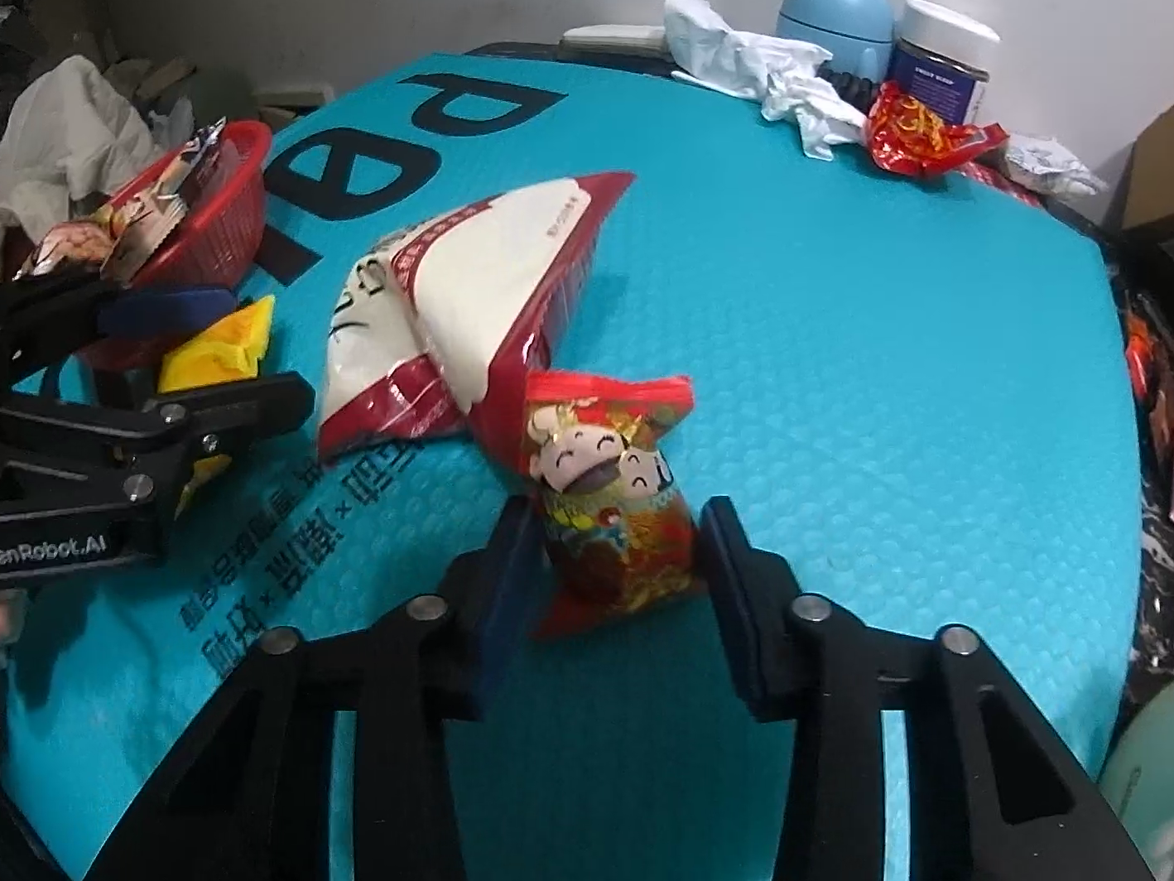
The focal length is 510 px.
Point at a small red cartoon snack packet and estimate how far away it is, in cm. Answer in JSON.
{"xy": [613, 504], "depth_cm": 10.3}
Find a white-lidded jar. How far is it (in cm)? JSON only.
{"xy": [945, 52], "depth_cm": 22.4}
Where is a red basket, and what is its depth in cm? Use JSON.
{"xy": [214, 246], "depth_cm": 16.5}
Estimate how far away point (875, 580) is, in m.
0.12
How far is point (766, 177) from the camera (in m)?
0.24
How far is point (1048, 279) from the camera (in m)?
0.19
